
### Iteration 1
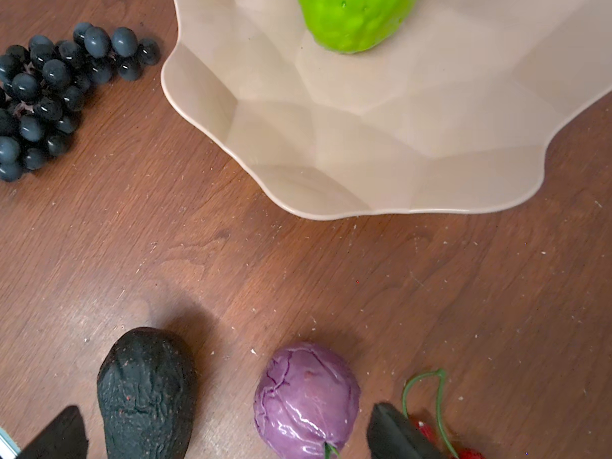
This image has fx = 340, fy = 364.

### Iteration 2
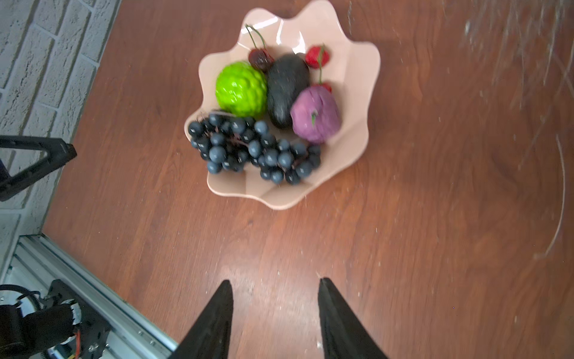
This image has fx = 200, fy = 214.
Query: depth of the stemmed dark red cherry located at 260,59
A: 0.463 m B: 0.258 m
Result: B: 0.258 m
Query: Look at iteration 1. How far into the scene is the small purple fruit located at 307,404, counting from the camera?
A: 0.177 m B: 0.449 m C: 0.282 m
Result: A: 0.177 m
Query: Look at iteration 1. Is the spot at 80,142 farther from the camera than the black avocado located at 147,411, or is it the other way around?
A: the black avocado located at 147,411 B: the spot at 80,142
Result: B: the spot at 80,142
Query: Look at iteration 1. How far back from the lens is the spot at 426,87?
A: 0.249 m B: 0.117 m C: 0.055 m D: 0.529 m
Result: A: 0.249 m
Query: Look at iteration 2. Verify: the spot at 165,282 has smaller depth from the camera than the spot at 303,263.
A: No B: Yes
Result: A: No
